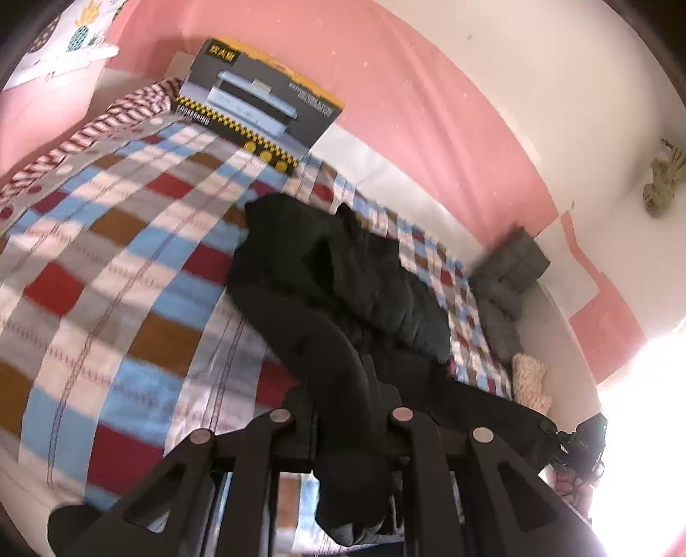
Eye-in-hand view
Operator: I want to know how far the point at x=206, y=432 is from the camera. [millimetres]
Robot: about 69 millimetres
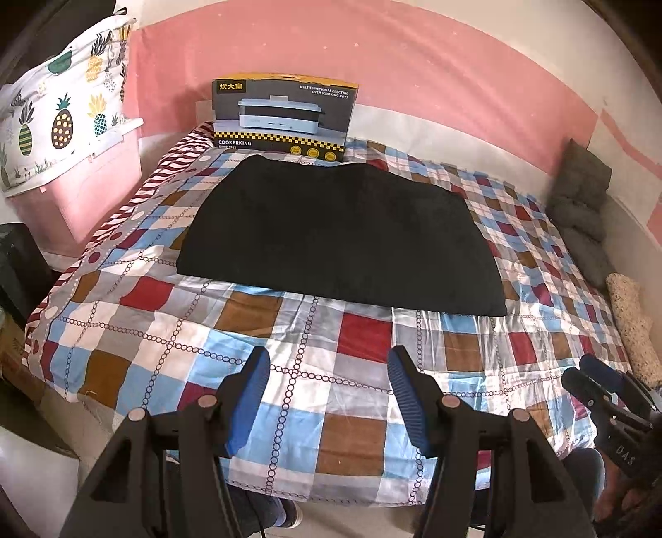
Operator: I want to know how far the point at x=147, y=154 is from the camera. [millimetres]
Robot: about 883 millimetres
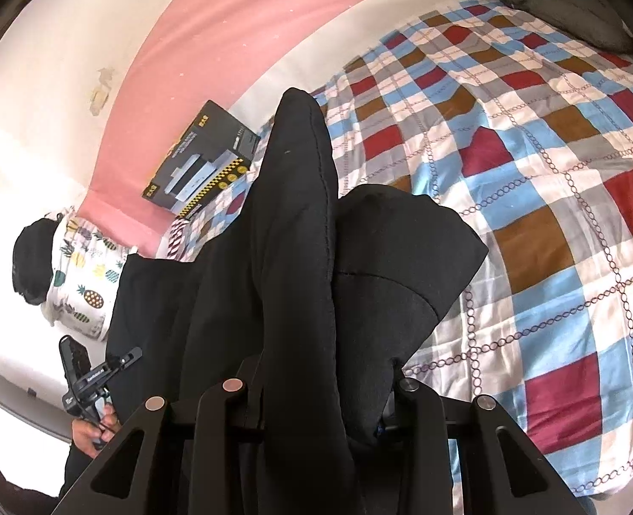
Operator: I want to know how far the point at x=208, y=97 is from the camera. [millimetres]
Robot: about 750 millimetres
